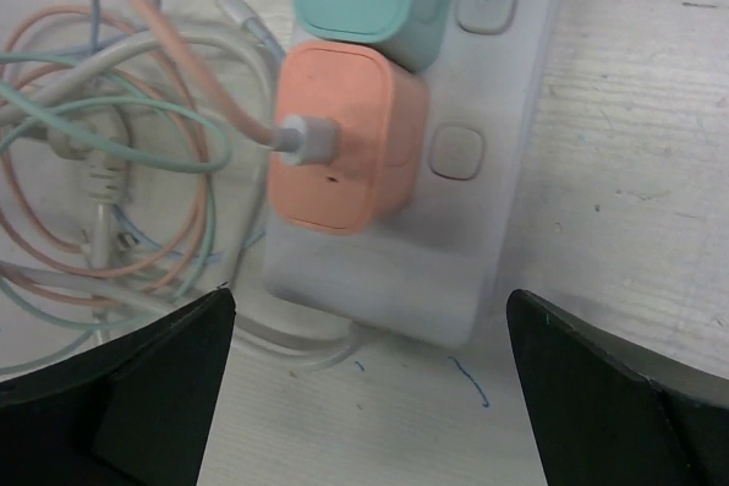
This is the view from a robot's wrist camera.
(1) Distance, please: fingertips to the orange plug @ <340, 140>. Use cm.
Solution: Something like 5.7 cm.
